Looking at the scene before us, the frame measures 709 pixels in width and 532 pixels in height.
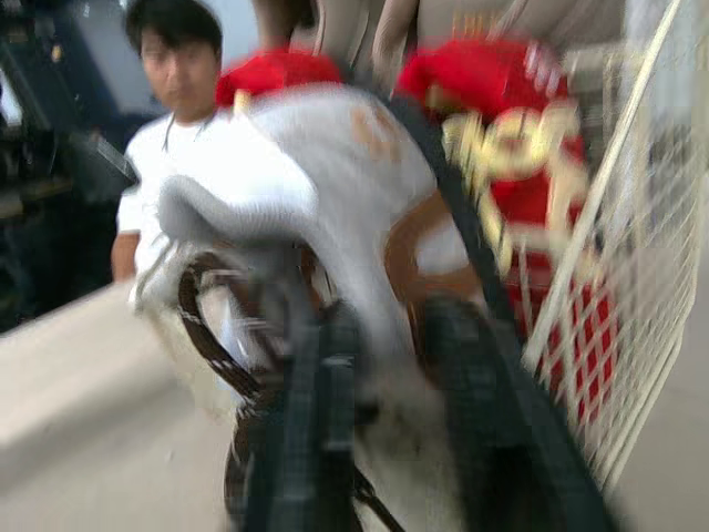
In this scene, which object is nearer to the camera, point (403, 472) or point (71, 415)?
point (403, 472)

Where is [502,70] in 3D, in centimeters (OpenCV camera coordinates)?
(4.6, -6.2, 13.1)

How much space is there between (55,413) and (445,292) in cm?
43.6

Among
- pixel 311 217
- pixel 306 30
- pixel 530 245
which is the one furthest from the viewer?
pixel 306 30

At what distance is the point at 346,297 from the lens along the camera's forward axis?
0.092 metres

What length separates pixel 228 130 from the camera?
9.9cm

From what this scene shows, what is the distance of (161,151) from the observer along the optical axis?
100.9 centimetres

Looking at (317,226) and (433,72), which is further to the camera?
(433,72)

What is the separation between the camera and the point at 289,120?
100 millimetres

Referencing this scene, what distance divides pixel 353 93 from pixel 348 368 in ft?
0.242

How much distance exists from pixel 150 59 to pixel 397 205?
1.022 metres

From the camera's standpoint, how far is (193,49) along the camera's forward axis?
2.994 ft

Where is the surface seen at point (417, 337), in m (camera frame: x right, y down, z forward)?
(0.015, 0.015, 0.099)

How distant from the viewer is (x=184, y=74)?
0.923m

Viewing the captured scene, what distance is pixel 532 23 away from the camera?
15.8 centimetres

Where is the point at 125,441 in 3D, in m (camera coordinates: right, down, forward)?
(-0.174, 0.131, 0.336)

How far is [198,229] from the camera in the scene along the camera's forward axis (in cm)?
9.8

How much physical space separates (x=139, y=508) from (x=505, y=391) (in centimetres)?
29.2

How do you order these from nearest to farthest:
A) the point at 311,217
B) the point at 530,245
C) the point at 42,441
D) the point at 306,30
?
the point at 311,217
the point at 530,245
the point at 306,30
the point at 42,441

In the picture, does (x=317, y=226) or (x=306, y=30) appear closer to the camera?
(x=317, y=226)

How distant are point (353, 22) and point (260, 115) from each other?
0.167m

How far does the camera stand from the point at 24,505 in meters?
0.304

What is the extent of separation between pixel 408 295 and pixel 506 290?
1.30 inches
